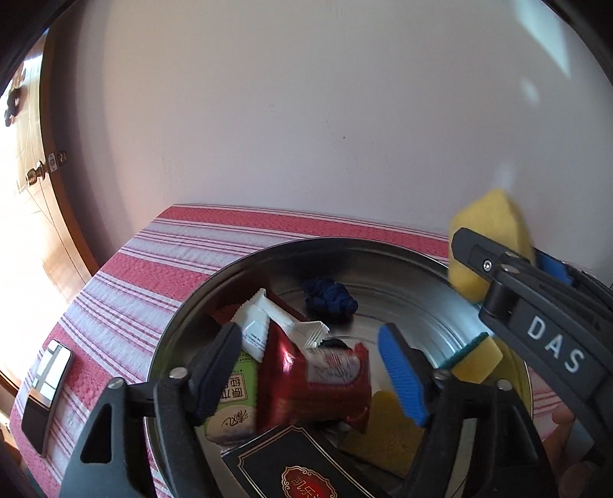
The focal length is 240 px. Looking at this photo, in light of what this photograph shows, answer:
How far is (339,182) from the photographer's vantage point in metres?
0.363

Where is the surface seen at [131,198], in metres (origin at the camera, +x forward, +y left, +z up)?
(0.475, 0.455, 0.166)

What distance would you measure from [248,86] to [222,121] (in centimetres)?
7.6

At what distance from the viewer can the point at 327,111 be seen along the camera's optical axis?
29.4cm

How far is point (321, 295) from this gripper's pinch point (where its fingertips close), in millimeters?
86

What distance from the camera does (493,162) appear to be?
0.266 m

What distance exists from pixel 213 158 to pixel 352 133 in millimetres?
245

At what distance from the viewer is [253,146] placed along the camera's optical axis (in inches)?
13.78

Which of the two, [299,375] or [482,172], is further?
[482,172]

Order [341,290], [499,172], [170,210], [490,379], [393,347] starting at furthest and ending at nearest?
[170,210] > [499,172] > [341,290] > [490,379] > [393,347]

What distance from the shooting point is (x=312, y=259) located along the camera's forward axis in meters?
0.222

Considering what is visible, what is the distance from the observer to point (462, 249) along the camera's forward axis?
0.090 metres

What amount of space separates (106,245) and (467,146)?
41.59 inches

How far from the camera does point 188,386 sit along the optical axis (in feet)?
0.215

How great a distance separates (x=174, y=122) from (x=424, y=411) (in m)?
0.508

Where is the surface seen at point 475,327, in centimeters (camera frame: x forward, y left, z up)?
(15.6, -13.9, -5.4)

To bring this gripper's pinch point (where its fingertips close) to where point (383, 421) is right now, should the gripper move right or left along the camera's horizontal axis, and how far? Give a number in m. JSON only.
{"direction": "right", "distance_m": 0.046}

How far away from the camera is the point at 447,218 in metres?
0.352

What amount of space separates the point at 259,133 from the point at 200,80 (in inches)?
6.11

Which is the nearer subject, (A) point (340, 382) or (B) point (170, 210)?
(A) point (340, 382)

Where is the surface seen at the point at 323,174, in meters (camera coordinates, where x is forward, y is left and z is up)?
(0.360, -0.025, 0.140)

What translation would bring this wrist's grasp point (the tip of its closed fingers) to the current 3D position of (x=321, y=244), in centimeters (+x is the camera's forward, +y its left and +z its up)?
(8.6, -1.3, 5.1)

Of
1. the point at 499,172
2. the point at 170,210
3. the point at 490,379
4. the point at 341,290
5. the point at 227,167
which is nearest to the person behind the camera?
the point at 490,379

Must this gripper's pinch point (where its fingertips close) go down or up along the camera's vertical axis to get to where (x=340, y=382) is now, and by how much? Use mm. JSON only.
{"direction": "down", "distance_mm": 29}

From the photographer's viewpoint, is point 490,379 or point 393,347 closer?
point 393,347

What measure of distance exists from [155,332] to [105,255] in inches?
31.55

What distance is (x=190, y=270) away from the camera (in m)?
0.282
